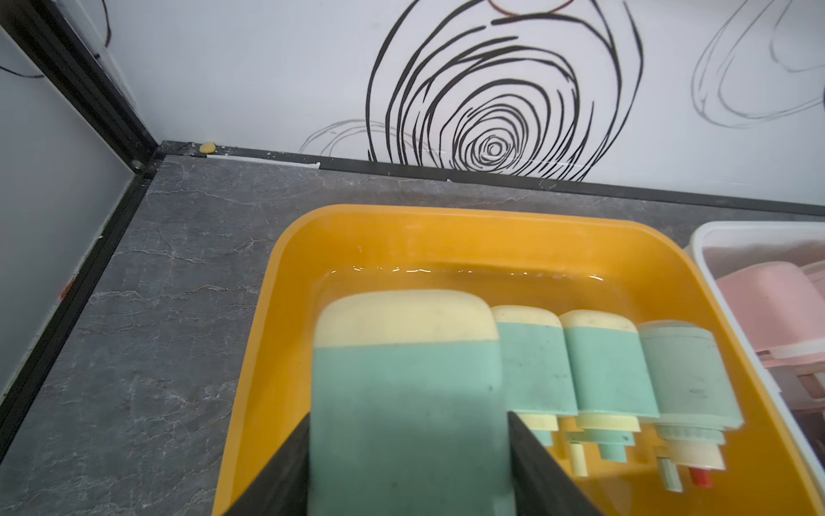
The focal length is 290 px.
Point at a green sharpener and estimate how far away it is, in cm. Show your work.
Location: (404, 379)
Edge pixels: (311, 402), (503, 402)
Apparent size = 503 − 311 = 192 px
Physical size ≈ 5.1 cm
Distance from the camera = focal length × physical size / apparent size = 290 × 5.1 / 192 = 7.7 cm
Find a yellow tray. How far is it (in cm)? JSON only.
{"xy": [446, 228], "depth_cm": 25.5}
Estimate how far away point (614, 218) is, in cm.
36.3
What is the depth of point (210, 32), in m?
0.27
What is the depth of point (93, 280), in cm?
26.5
